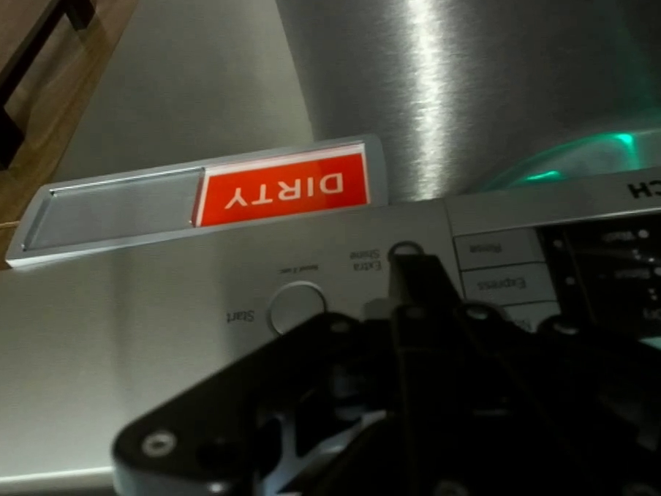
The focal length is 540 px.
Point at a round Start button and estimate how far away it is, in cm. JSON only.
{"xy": [297, 307], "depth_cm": 19.5}
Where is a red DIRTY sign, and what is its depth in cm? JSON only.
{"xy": [284, 187], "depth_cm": 24.5}
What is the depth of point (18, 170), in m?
0.341
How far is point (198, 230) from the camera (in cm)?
23.2
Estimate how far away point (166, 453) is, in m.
0.083
